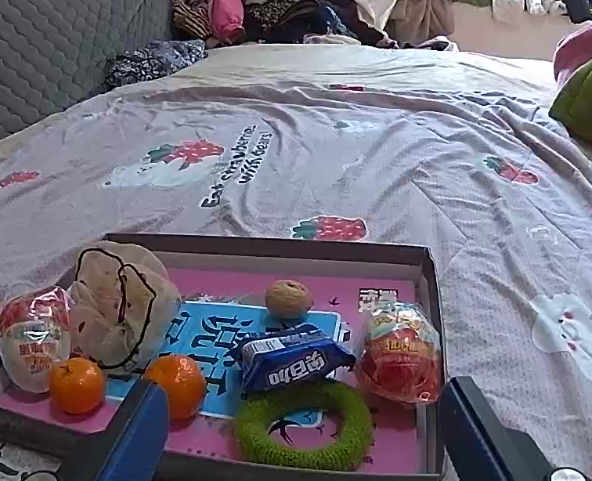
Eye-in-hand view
Q: Estimate depth: the blue biscuit pack.
A: Approx. 10.4 inches.
Q: Do you have the shallow grey tray in sight? (yes/no)
A: Yes.
Q: Locate the walnut with one point.
A: [289, 298]
